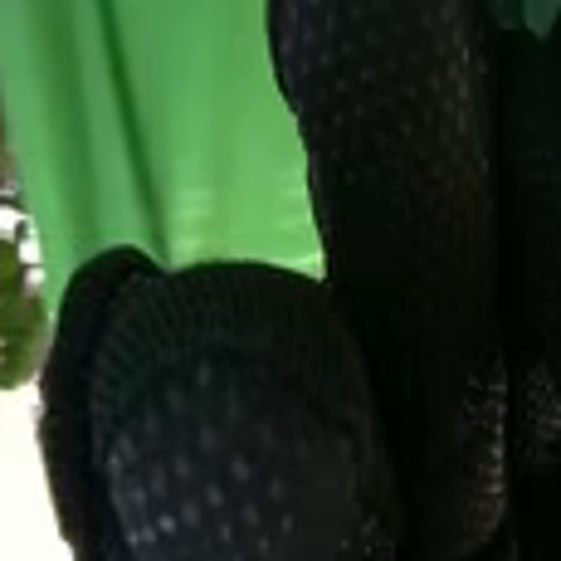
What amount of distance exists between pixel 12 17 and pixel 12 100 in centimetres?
10.1

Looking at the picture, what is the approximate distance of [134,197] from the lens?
140.4 cm

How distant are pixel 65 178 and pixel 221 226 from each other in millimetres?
359

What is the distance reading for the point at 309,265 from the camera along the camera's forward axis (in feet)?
4.475

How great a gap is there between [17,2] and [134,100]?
0.859ft

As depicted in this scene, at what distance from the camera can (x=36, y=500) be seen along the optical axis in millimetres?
3535

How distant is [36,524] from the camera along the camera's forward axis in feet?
11.544

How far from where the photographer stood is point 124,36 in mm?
1373

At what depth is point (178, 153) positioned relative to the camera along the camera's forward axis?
1.383m

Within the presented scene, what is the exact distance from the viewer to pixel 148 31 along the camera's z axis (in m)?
1.363

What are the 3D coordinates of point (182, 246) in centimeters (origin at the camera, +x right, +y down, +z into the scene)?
(-22.5, -4.2, 140.8)

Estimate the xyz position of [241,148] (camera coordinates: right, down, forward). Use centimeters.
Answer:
(-8.3, -17.0, 135.5)

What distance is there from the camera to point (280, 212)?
4.453 ft

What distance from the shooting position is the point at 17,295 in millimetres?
3066

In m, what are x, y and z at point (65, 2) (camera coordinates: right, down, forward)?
(-0.463, -0.342, 1.383)
